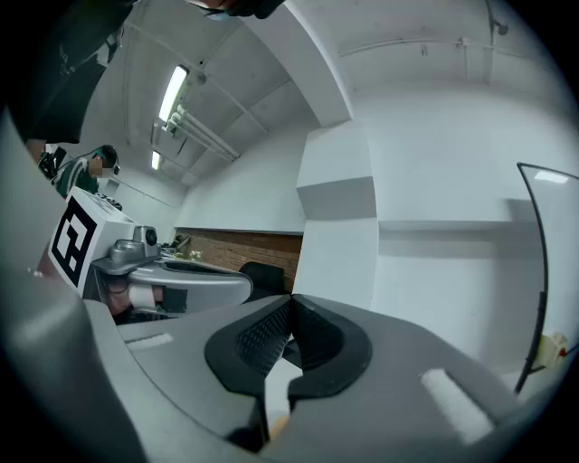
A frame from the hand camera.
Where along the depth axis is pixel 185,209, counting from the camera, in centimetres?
350.6 centimetres from the camera.
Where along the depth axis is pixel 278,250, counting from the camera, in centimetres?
111.7 centimetres from the camera.
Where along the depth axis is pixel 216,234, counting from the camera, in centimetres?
194.5 centimetres from the camera.
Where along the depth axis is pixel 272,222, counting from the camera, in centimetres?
107.8 centimetres from the camera.
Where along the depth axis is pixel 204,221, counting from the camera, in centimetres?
205.6 centimetres from the camera.
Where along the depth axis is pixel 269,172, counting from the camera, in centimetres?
139.2 centimetres from the camera.
